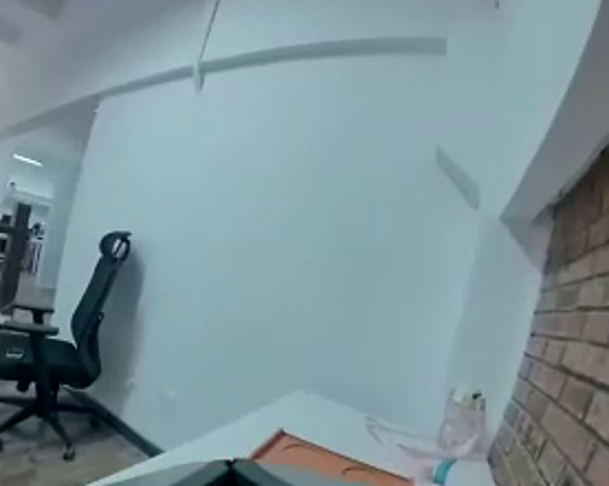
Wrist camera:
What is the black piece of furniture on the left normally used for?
Sitting on, such as at a desk

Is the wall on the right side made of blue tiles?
No, the wall on the right side is made of brown bricks.

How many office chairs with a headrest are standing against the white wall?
One

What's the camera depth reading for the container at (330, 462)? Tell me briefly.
Its depth is about 0.47m.

